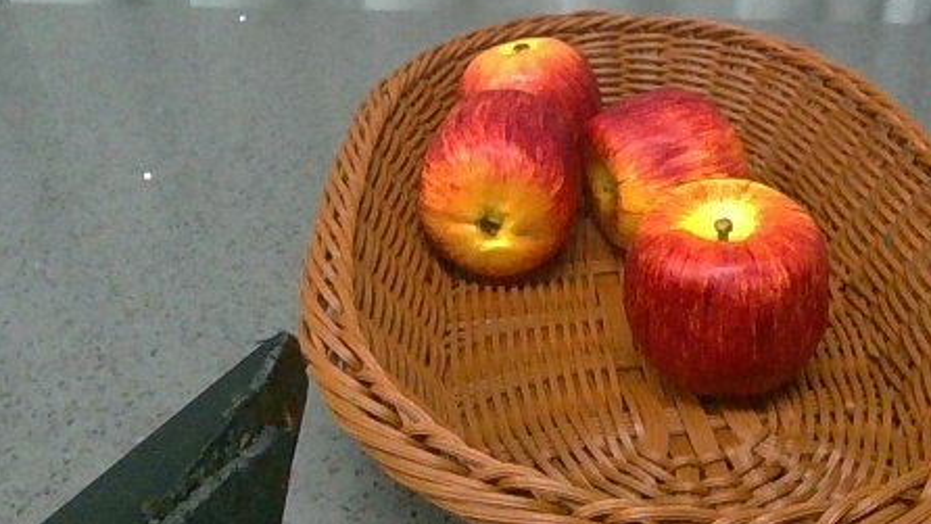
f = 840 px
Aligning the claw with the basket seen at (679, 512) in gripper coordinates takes 0.02 metres right and 0.08 metres down.
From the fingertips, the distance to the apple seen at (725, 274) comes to 0.15 metres.
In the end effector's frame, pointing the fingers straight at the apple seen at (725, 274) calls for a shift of 0.04 metres right and 0.08 metres down.
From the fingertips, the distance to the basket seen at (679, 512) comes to 0.10 metres.
